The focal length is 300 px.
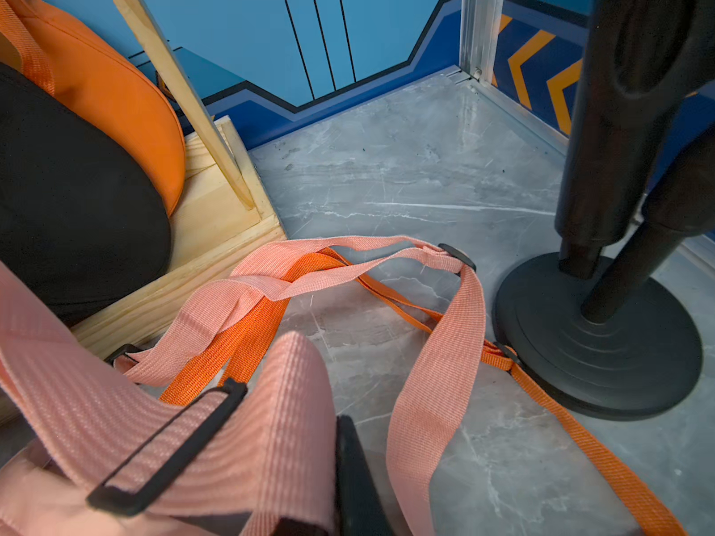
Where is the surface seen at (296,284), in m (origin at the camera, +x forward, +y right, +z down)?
(0.261, -0.055, 0.013)

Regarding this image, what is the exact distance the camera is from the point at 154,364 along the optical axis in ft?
0.787

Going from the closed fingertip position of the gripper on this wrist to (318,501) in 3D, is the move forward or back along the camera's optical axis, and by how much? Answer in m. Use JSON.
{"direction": "back", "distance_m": 0.030}

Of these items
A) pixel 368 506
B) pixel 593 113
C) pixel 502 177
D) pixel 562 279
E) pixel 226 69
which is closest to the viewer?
pixel 368 506

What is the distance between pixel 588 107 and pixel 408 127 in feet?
1.023

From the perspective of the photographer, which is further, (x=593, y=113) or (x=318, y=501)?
(x=593, y=113)

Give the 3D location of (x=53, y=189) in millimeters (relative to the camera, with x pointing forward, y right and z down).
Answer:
(281, -313, -75)

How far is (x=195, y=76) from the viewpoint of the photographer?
0.409 meters

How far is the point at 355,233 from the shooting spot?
32.8 centimetres

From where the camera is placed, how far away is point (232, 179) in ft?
1.087

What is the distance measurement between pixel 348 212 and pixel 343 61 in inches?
10.49

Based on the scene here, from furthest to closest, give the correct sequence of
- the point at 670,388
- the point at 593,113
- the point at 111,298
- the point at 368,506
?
the point at 111,298
the point at 670,388
the point at 593,113
the point at 368,506

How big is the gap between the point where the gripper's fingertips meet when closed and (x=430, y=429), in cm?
11.6

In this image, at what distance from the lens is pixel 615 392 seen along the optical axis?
0.648ft

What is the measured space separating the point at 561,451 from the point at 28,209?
481mm

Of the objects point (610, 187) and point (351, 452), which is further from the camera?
point (610, 187)

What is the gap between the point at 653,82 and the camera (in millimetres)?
112

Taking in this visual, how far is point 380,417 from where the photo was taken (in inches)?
8.85

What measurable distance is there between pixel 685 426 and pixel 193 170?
21.25 inches

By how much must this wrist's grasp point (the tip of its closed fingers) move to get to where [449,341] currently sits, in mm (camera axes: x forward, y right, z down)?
(117, 70, -2)

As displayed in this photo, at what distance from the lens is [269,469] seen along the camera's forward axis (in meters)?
0.064

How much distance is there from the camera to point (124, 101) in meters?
0.336

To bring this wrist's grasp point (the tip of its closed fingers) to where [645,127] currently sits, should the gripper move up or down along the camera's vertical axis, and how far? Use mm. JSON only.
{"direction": "up", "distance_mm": 99}

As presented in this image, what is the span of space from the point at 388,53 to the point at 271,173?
0.861ft

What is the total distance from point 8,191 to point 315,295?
0.311 m

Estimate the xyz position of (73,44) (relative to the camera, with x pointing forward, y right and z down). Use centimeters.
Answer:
(30.1, -31.5, -23.1)

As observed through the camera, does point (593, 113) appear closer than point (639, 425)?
Yes
